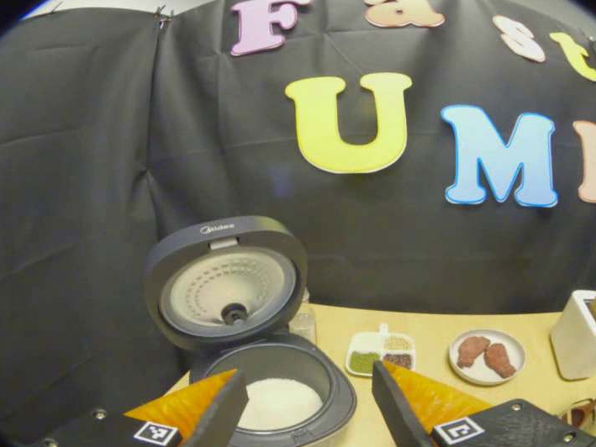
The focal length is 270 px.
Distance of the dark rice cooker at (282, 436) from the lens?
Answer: Relative to the camera, the dark rice cooker at (282, 436) sits at a depth of 24.6 cm.
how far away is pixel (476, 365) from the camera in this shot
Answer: From the viewpoint of this photo, pixel (476, 365) is 45.1 cm away.
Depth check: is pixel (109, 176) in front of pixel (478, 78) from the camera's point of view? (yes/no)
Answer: No.
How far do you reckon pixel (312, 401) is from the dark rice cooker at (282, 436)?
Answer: Going straight from pixel (312, 401) to the dark rice cooker at (282, 436) covers 15.9 cm.
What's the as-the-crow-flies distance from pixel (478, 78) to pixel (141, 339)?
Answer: The straight-line distance between pixel (478, 78) and pixel (141, 339) is 143.9 cm.
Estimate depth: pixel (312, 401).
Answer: Pixel (312, 401) sits 38.9 cm from the camera.
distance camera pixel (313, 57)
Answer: The distance from the camera to pixel (313, 57) is 66.8 cm.
